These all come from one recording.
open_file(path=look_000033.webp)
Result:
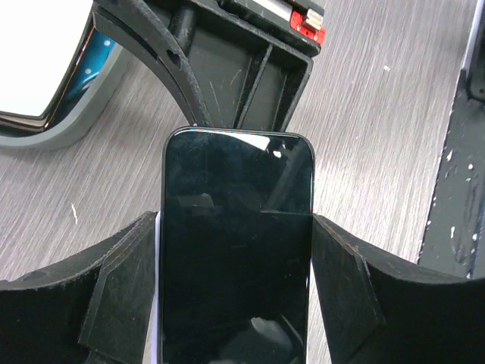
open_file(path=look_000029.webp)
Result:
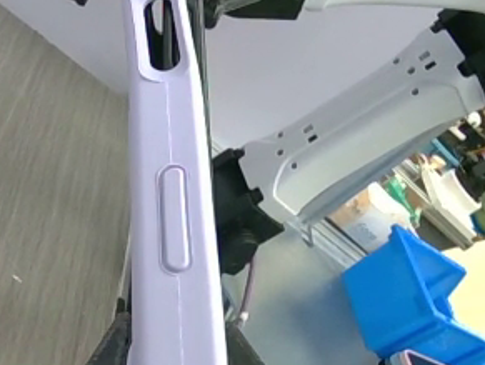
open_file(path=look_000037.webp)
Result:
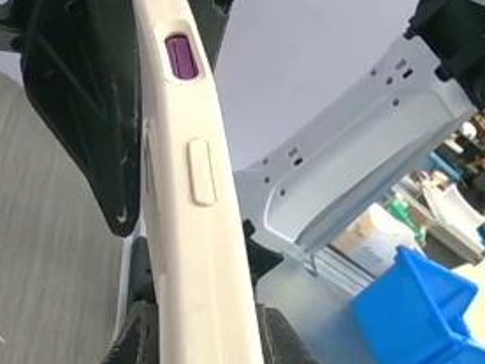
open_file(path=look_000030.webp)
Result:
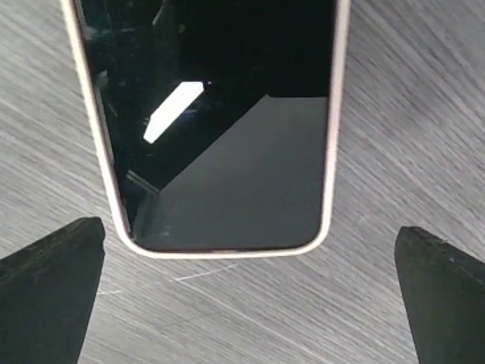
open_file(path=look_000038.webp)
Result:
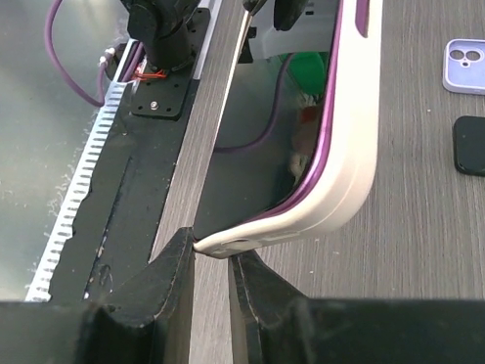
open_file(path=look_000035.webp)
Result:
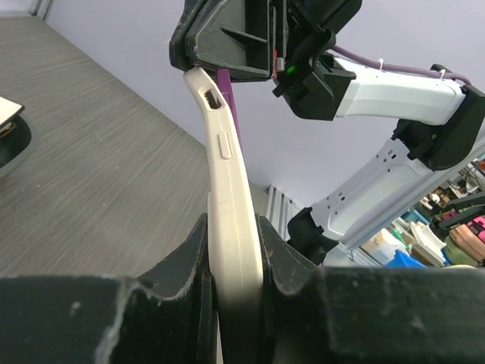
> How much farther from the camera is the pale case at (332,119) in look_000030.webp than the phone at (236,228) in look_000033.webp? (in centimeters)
2.8 centimetres
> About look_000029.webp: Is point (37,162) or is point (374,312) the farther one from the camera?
point (374,312)
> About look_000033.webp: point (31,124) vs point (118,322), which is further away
point (31,124)
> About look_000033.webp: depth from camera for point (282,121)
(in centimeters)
about 14.8 centimetres
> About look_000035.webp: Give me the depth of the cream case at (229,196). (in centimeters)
about 9.7 centimetres
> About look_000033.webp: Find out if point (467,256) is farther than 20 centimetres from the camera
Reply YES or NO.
YES
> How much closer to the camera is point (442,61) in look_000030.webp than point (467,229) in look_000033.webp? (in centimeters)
18.4 centimetres
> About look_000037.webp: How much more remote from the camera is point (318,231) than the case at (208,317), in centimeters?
about 46.9 centimetres
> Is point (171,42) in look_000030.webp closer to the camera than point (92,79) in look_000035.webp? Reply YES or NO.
YES
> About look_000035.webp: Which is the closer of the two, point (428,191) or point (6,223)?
point (6,223)
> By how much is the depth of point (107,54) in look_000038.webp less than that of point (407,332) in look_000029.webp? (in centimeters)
29.8 centimetres
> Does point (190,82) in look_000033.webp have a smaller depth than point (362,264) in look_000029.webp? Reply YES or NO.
YES
